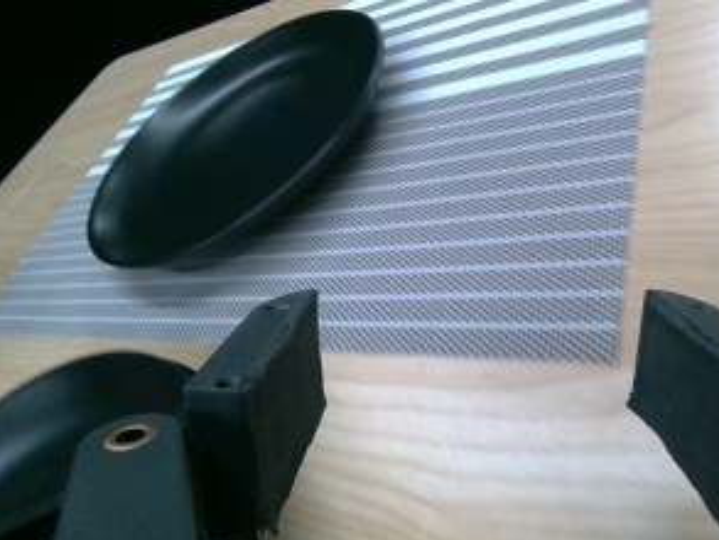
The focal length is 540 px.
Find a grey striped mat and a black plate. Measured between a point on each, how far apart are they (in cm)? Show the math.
Grey striped mat: at (506, 209), depth ~ 22.0 cm
Black plate: at (239, 136), depth ~ 35.5 cm
Difference across the image ~ 17.5 cm
Depth difference = 35.5 - 22.0 = 13.5 cm
Distance = sqrt(difference across the image**2 + depth difference**2) = sqrt(17.5**2 + 13.5**2) = 22.1 cm
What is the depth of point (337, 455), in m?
0.190
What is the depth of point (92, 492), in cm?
5.7
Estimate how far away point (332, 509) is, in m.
0.179
